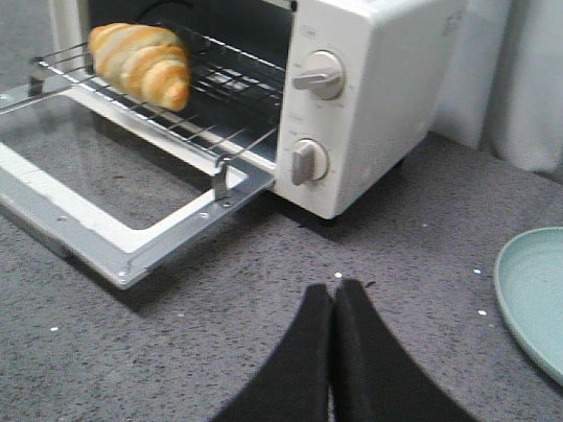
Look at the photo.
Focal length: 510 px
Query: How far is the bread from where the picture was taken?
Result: 45.8 cm
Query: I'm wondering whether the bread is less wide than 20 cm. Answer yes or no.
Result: yes
